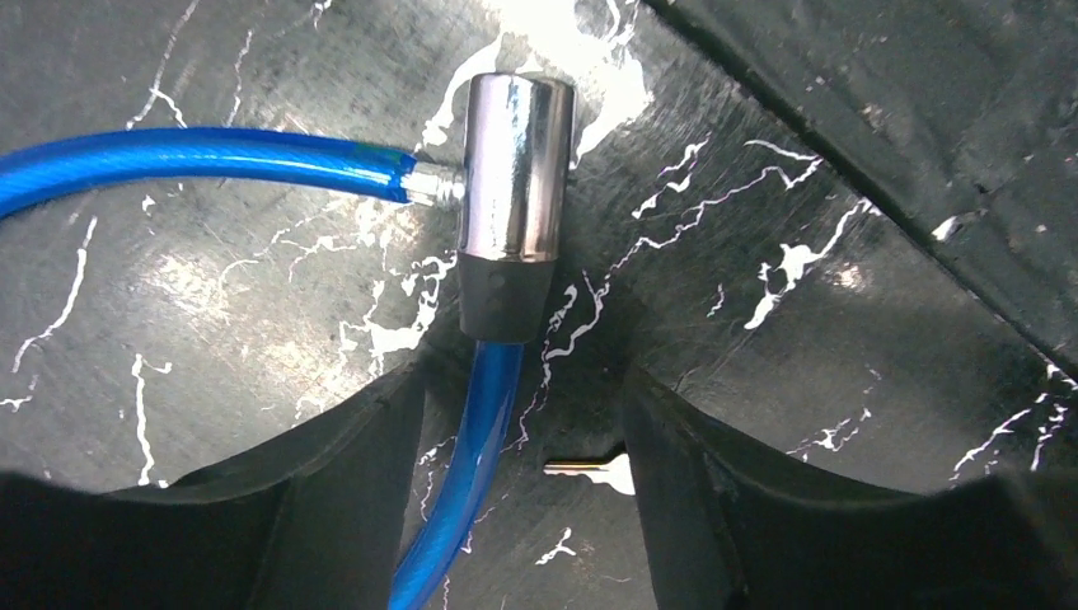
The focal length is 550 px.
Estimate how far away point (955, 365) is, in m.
0.152
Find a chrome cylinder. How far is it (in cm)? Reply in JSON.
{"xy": [518, 136], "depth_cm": 12.5}
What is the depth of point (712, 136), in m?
0.139
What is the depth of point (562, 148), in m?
0.131
